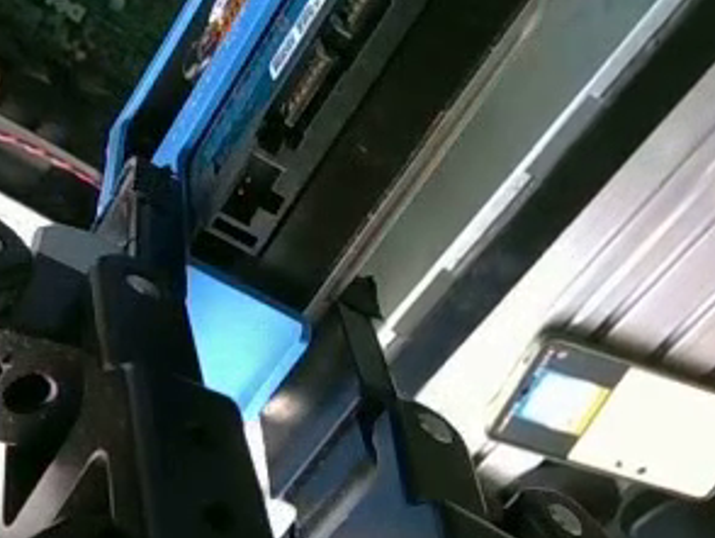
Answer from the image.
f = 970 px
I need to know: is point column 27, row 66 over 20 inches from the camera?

no

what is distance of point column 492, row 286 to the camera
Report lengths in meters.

approximately 0.361 meters

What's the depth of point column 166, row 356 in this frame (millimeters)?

approximately 101 millimeters

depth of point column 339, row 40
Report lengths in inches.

approximately 5.6 inches

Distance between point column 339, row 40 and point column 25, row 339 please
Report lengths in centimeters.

approximately 6.6 centimeters

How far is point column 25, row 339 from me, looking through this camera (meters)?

approximately 0.103 meters

